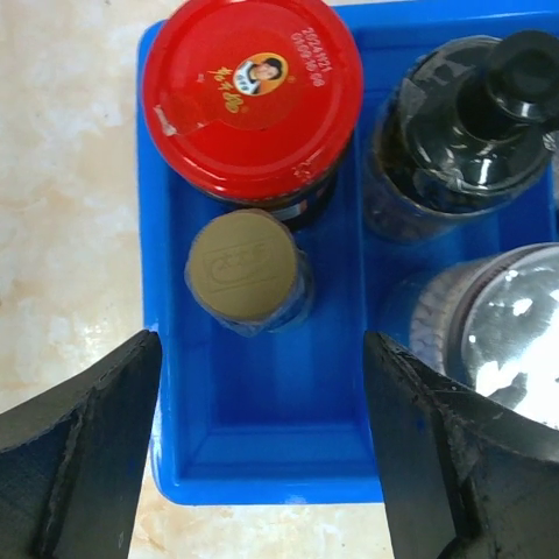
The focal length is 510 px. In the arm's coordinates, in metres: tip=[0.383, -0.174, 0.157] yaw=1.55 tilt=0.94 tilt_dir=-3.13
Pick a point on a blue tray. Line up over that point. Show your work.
Blue tray: at (260, 430)
Where the gripper would land: (273, 331)
Error right in the picture ≈ -0.007 m
Error up in the picture ≈ -0.053 m
Picture right, in the arm's axes = (cos(yaw), sin(yaw)) = (cos(1.55), sin(1.55)) = (0.021, 1.000)
Picture up, in the arm's axes = (-sin(yaw), cos(yaw)) = (-1.000, 0.021)
Move = error right × picture right + error up × picture up = -0.007 × (0.021, 1.000) + (-0.053) × (-1.000, 0.021) = (0.053, -0.008) m
Goal = tip + move = (0.383, -0.174) + (0.053, -0.008) = (0.436, -0.182) m
Length of the move = √(0.053² + (-0.008)²) = 0.054 m
Lined up before moving (within 0.02 m)? 0.054 ≥ 0.02, so no
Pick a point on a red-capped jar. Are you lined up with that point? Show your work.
Red-capped jar: at (253, 63)
Where the gripper would land: (273, 331)
Error right in the picture ≈ -0.001 m
Error up in the picture ≈ 0.081 m
Picture right, in the arm's axes = (cos(yaw), sin(yaw)) = (cos(1.55), sin(1.55)) = (0.021, 1.000)
Picture up, in the arm's axes = (-sin(yaw), cos(yaw)) = (-1.000, 0.021)
Move = error right × picture right + error up × picture up = -0.001 × (0.021, 1.000) + 0.081 × (-1.000, 0.021) = (-0.081, 0.001) m
Goal = tip + move = (0.383, -0.174) + (-0.081, 0.001) = (0.302, -0.173) m
Length of the move = √((-0.081)² + 0.001²) = 0.081 m
Lined up (within 0.02 m)? 0.081 ≥ 0.02, so no
